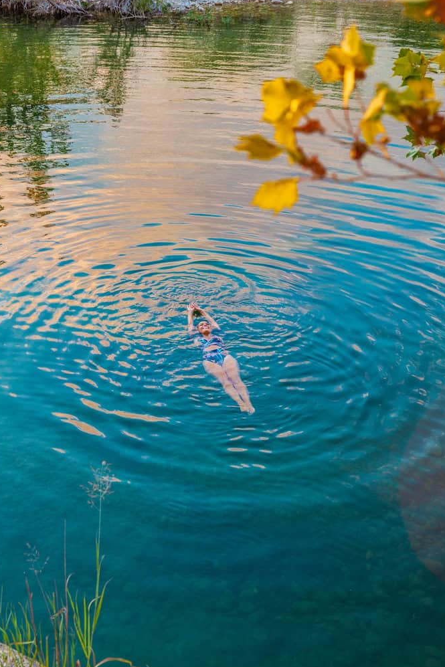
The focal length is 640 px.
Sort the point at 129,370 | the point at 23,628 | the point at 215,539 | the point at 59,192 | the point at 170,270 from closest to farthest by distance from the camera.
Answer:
the point at 23,628 → the point at 215,539 → the point at 129,370 → the point at 170,270 → the point at 59,192

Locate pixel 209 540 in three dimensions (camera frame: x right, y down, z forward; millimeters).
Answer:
(-108, 1738, 5409)

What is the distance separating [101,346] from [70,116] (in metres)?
11.2

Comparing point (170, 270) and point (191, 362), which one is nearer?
point (191, 362)

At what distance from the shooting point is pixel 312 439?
258 inches

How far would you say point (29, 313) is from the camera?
8402mm

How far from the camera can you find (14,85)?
770 inches

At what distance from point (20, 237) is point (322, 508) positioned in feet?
22.9

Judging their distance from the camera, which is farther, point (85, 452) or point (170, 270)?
point (170, 270)

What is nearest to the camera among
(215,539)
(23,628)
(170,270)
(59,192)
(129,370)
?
(23,628)

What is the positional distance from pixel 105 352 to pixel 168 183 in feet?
19.8

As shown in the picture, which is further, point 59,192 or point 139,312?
point 59,192

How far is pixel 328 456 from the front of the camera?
20.8ft

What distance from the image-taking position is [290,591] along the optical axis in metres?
4.97

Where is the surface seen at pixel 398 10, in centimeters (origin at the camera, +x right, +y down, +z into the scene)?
(981, -1802, 3597)

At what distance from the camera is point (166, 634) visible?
4592mm

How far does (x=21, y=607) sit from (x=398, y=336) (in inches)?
215

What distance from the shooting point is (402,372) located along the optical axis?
7.53 m

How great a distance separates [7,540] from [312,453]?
2.94 m

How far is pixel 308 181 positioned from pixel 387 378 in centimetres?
672

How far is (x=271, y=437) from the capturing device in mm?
6582

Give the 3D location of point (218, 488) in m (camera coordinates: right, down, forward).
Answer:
(-0.04, 1.43, 5.94)

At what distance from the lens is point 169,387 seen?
724cm
